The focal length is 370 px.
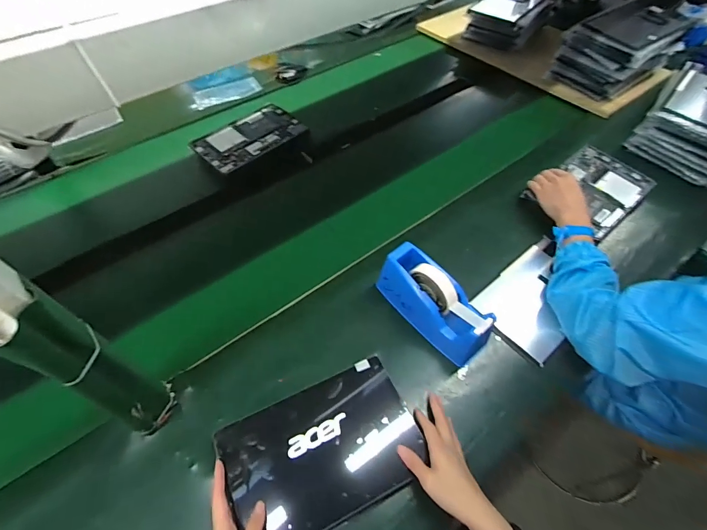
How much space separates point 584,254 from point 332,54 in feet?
3.442

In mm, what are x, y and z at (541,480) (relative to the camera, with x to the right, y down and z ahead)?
(615, 703, 1205)

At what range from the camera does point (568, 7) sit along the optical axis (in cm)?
141.9

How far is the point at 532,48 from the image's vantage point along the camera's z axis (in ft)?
3.791

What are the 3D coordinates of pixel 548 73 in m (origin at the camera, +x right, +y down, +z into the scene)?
(0.583, -0.574, 1.104)

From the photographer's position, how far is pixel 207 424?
53.6 cm

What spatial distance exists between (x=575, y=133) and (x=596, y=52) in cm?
25.8

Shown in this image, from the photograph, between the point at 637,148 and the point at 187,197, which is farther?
the point at 637,148

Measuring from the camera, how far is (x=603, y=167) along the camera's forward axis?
81.2 cm

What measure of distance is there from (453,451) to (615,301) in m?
0.325

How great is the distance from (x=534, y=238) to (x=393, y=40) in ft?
3.264

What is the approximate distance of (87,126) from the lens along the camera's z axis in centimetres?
95.0

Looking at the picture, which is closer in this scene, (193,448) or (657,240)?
(193,448)

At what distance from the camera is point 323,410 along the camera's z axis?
52.2cm

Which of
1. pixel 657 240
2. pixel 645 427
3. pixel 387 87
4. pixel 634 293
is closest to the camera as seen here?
pixel 634 293

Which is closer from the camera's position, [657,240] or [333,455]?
[333,455]

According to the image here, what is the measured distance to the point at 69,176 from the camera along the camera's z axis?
88.0 cm

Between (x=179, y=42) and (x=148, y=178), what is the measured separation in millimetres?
699

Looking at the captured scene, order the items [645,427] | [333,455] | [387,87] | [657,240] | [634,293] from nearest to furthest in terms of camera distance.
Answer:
[333,455]
[634,293]
[645,427]
[657,240]
[387,87]

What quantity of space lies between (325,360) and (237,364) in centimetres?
13.9

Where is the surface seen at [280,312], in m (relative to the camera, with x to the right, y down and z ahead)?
(-0.125, 0.082, 0.632)

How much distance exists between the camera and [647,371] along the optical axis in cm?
50.2

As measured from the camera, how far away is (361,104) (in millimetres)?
1043
